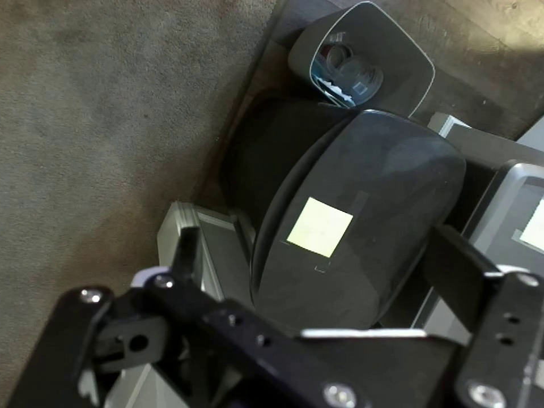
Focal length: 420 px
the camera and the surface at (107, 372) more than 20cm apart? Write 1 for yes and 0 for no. 0
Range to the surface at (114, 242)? 115.1cm
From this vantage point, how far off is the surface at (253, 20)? 104.3cm
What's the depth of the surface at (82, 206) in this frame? 108.7cm
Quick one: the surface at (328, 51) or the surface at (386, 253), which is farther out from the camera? the surface at (328, 51)
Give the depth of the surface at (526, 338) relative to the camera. 9.1cm
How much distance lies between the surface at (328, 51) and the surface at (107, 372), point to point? 96.1cm
